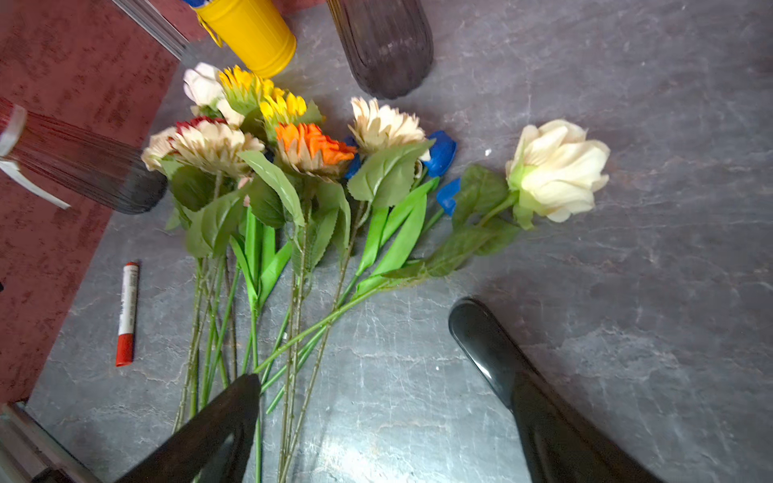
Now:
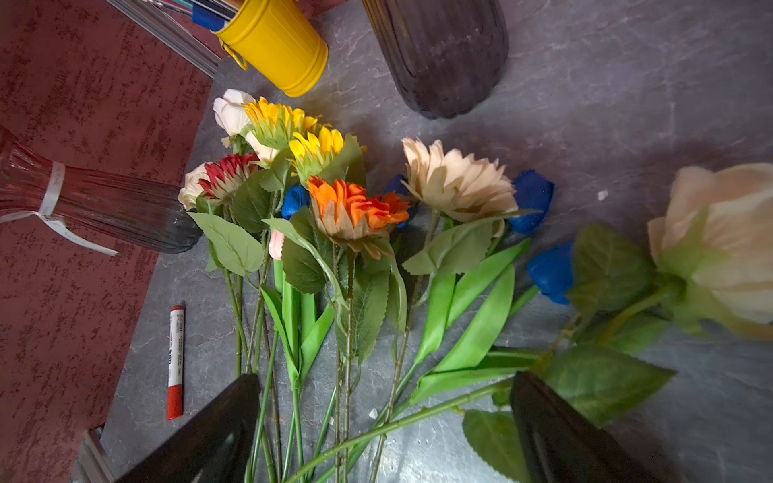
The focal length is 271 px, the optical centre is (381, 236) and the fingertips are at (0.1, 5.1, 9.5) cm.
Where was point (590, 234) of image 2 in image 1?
[473, 169]
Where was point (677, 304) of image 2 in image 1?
[515, 205]
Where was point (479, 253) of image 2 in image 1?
[405, 188]
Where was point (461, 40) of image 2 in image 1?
[400, 43]
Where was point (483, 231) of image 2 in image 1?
[407, 167]
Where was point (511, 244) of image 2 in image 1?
[427, 181]
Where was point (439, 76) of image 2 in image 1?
[383, 68]
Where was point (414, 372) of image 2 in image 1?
[354, 282]
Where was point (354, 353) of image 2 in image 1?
[307, 269]
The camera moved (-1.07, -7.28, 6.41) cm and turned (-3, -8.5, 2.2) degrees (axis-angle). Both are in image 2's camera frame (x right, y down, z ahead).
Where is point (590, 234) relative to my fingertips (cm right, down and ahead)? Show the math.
Match in image 1: (473, 169)
Lens distortion: small, but non-square pixels can throw off triangulation
Depth by eye ≈ 16.7 cm
Right of the camera = (x − centre x) × depth / focal length = (590 − 381) × 16.7 / 271 = 12.9 cm
Down from the camera = (y − centre y) × depth / focal length = (234 − 236) × 16.7 / 271 = -0.1 cm
Offset = (right, down, depth) − fingertips = (12.9, -0.1, 16.7) − (0.1, 5.1, 9.5) = (12.8, -5.2, 7.2) cm
If I closed now, would that point be between the fingertips? no
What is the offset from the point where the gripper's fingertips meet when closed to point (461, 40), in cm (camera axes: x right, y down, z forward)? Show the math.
Match in image 1: (400, 43)
Lens distortion: small, but non-square pixels can throw off triangulation
Depth by eye ≈ 20.5 cm
Right of the camera ≈ 6.1 cm
Down from the camera ≈ -13.8 cm
Offset = (right, down, depth) − fingertips = (6.1, -13.8, 20.5) − (0.1, 5.1, 9.5) = (6.0, -18.9, 11.0) cm
If I closed now, would that point be between the fingertips? no
